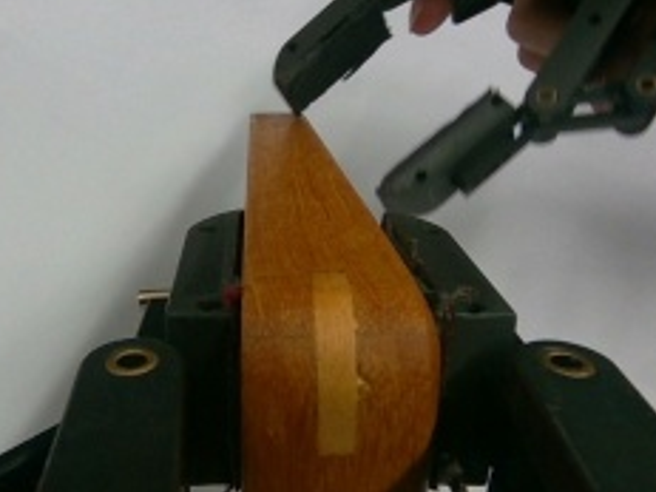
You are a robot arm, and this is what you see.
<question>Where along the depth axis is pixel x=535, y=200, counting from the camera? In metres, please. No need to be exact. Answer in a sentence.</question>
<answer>The camera sees pixel x=535, y=200 at a depth of 0.36 m.</answer>
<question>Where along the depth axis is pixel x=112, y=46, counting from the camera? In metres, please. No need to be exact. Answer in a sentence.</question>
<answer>The camera sees pixel x=112, y=46 at a depth of 0.37 m.</answer>
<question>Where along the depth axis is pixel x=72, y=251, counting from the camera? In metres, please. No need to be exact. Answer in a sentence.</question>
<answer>The camera sees pixel x=72, y=251 at a depth of 0.28 m.</answer>
